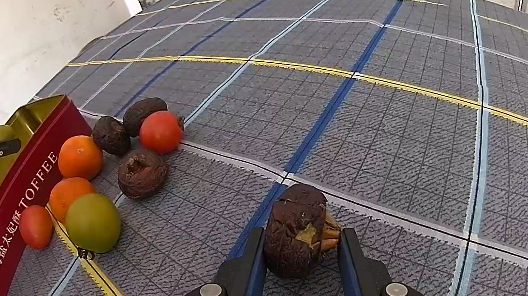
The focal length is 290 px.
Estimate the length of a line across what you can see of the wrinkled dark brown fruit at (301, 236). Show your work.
Real size: about 2.7 cm
Edges: (272, 206), (320, 256)
Size in the image = sqrt((320 - 272)^2 + (256 - 206)^2) = 69 px
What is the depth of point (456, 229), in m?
0.124
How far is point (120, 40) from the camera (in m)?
0.436
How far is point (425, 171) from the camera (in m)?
0.148
